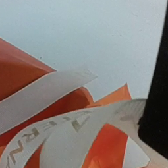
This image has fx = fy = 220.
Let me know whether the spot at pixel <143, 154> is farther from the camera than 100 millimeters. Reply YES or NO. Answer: YES
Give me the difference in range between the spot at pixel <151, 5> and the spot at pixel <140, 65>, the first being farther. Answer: It's 118 millimeters deeper.
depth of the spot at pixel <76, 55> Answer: Around 328 millimeters.
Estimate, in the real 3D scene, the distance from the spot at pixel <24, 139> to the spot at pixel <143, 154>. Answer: approx 164 millimeters
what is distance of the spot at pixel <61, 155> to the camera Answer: It's roughly 86 millimeters from the lens.
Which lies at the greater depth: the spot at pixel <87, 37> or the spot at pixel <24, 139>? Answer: The spot at pixel <87, 37>, it's more distant.
